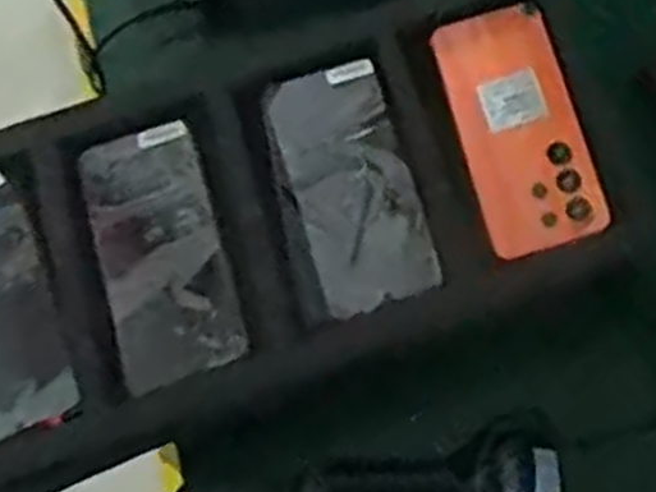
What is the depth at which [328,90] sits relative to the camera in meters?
0.681

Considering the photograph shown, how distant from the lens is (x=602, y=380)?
681mm

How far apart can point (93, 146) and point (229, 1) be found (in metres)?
0.199

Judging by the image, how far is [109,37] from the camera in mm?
866

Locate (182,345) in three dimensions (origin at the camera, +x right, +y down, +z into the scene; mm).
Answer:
(-86, 60, 658)

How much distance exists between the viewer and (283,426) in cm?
68.1

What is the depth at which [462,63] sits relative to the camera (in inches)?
26.21

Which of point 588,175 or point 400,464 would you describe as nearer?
point 588,175

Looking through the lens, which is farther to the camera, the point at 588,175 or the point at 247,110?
the point at 247,110

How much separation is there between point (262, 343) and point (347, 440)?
10.1 centimetres

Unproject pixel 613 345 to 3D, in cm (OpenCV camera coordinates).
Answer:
(19.6, 7.1, 67.9)

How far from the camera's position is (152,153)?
0.691 metres

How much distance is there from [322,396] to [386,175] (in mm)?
151

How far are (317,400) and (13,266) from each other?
211 millimetres

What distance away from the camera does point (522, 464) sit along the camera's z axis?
2.274ft

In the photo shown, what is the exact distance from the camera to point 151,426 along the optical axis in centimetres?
65.9

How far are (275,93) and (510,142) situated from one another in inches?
6.39

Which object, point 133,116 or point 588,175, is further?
point 133,116

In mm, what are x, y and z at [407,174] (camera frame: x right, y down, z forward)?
(52, -47, 660)

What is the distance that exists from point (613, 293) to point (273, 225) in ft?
0.770

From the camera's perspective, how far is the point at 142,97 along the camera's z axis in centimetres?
69.6
